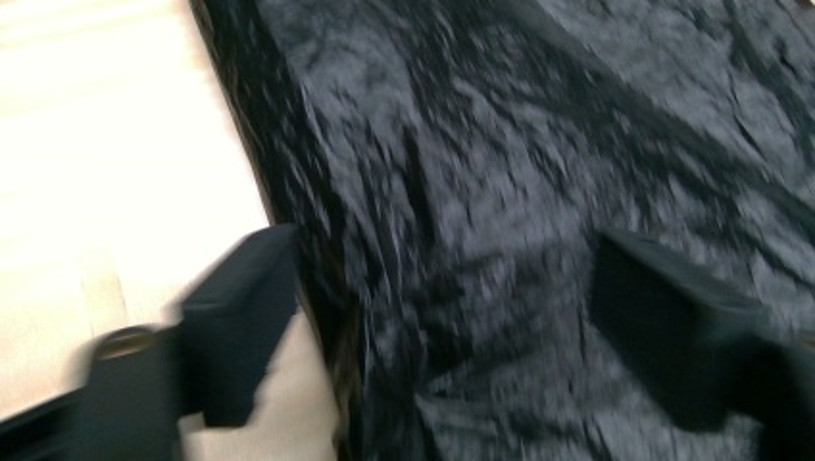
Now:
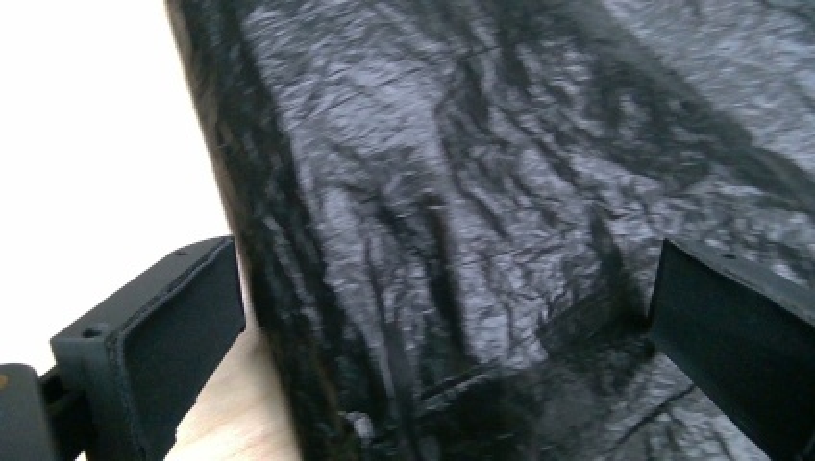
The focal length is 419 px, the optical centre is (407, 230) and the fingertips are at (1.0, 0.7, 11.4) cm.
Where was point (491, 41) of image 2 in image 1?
[448, 26]
